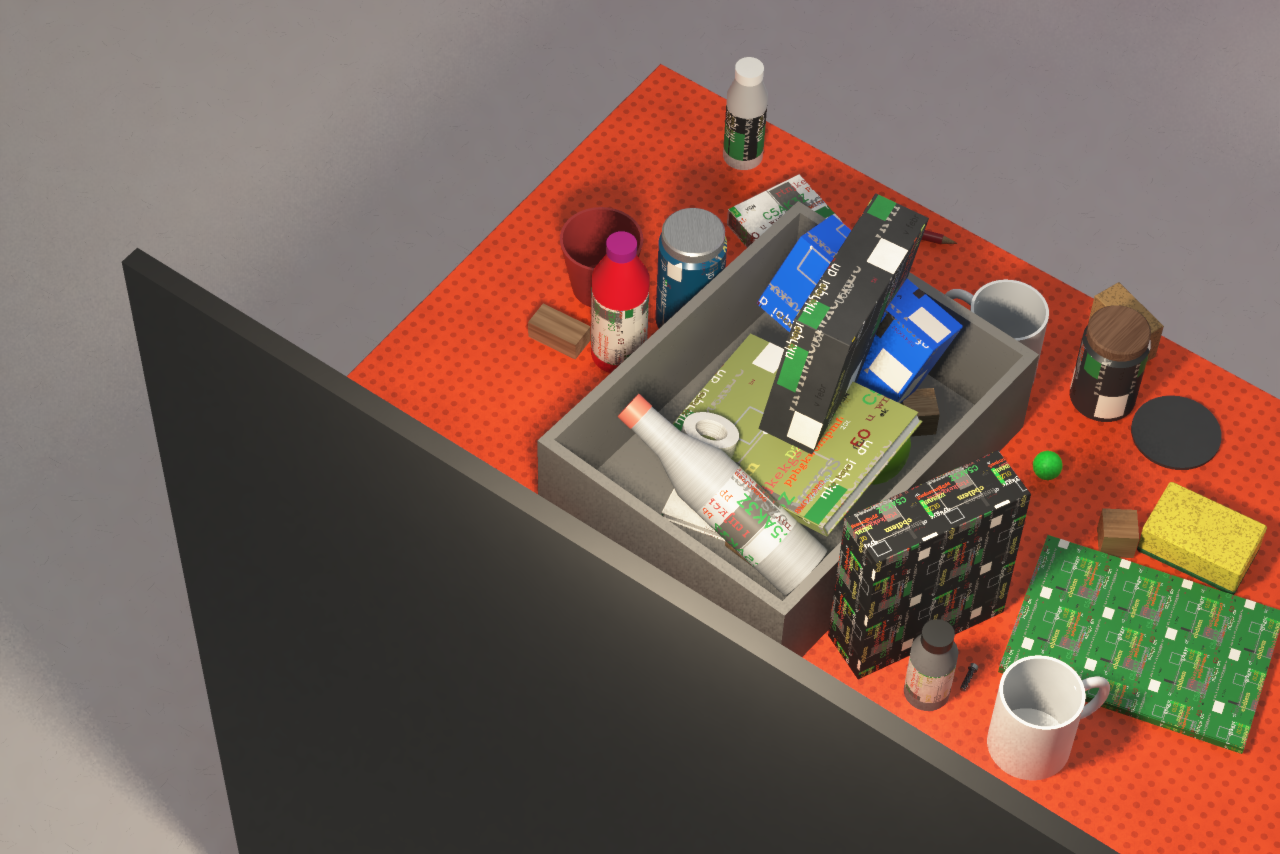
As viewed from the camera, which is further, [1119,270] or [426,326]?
[1119,270]

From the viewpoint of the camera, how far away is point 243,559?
267.8 centimetres

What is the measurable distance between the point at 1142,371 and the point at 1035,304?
0.417ft

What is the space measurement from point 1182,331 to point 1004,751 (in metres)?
1.47

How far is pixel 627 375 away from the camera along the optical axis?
2.72 metres

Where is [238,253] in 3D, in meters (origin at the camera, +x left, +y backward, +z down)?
(0.568, -3.964, -0.245)

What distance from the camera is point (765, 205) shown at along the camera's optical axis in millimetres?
2968

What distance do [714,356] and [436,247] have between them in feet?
3.88

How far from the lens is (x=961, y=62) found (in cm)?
421.6

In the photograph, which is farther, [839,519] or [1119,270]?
[1119,270]

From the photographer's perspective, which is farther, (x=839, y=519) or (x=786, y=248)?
(x=786, y=248)

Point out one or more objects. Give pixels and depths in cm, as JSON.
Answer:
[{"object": "book", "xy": [1149, 641], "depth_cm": 267.5}, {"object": "ball", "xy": [1047, 465], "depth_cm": 277.5}]

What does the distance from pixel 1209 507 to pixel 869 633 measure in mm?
388

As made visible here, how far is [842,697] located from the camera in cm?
216.3

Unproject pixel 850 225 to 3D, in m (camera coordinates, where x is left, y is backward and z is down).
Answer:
(-0.224, -2.989, -0.215)

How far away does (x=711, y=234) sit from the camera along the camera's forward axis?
278.8 centimetres

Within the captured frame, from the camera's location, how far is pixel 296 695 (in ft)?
9.28

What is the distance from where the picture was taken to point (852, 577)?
256.2 cm
